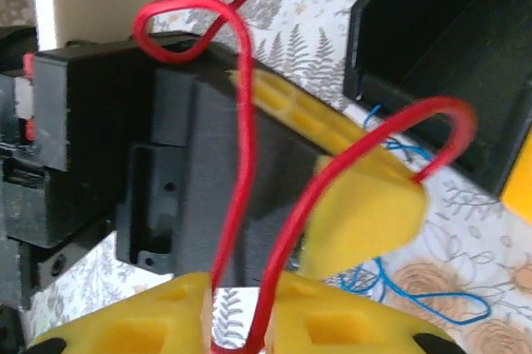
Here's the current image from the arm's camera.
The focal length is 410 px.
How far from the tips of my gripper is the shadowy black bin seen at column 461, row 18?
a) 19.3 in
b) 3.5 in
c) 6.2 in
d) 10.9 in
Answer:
d)
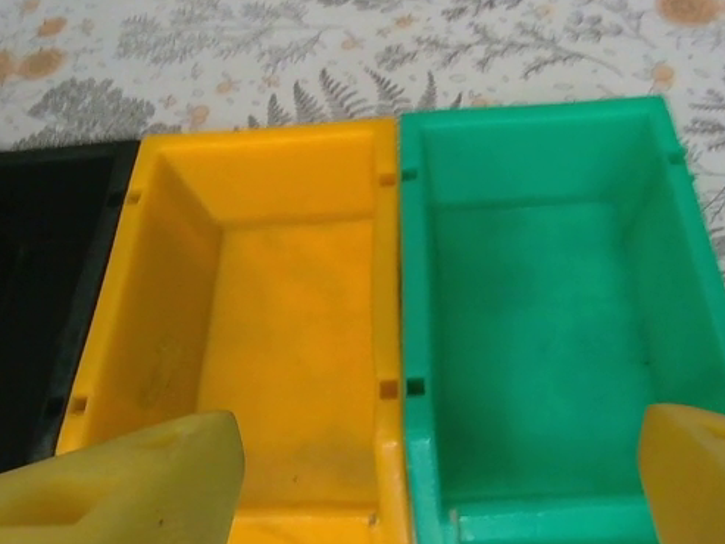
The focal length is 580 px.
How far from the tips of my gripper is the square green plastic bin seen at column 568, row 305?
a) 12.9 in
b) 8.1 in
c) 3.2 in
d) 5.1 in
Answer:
b)
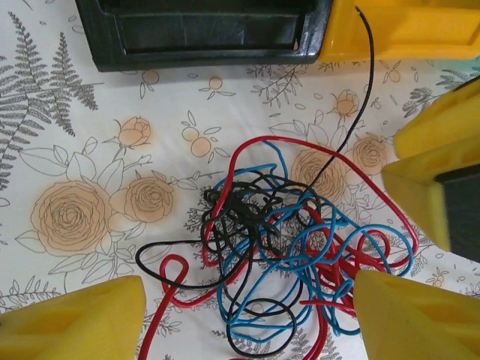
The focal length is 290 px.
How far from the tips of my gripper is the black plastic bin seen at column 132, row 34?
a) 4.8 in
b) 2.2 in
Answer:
a)
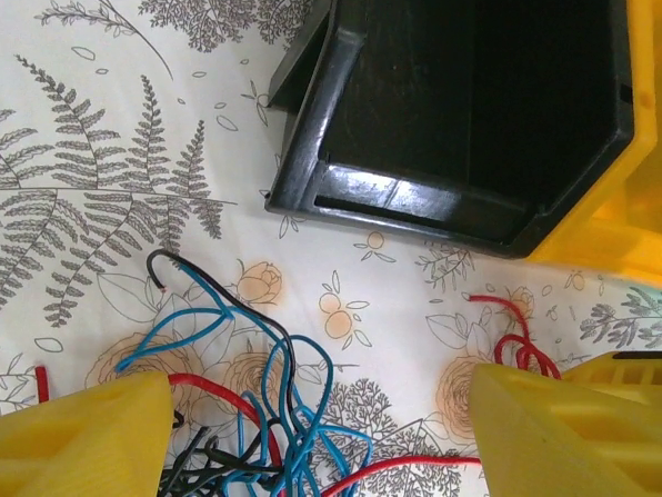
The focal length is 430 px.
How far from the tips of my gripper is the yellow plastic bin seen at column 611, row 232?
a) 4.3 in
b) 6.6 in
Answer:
b)
